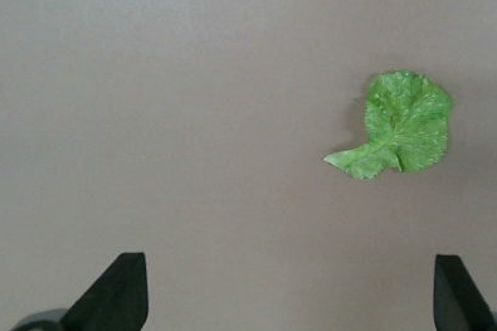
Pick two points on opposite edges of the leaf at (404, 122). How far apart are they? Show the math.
Actual size ≈ 14.3 cm
Edges: (371, 178), (429, 81)
Size in pixels = √((429 - 371)² + (178 - 81)²) = 113 px
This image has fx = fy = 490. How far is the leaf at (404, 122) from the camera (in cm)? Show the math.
Depth = focal length × actual size / size in pixels = 490 × 14.3 / 113 = 62.0 cm
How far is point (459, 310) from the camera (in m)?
0.12
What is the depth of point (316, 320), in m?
0.66
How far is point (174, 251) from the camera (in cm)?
64.2
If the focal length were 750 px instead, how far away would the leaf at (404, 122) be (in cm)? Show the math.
Depth = focal length × actual size / size in pixels = 750 × 14.3 / 113 = 94.9 cm
